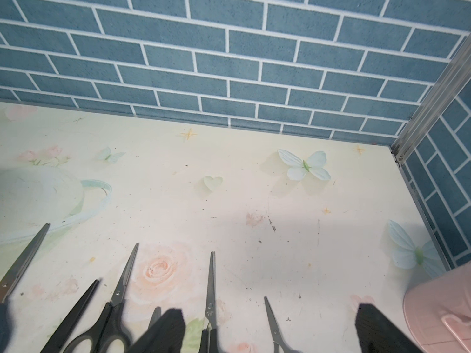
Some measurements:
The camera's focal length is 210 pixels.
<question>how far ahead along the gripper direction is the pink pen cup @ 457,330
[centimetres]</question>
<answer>8.0cm</answer>
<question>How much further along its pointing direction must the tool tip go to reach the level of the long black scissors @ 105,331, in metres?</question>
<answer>0.087m</answer>
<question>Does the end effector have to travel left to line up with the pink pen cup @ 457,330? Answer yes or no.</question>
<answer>No</answer>
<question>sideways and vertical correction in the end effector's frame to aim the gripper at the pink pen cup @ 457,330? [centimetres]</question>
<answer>20.5cm right, then 13.7cm down</answer>
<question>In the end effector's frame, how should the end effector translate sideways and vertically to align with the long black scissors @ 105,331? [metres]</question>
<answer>0.180m left, then 0.155m down</answer>
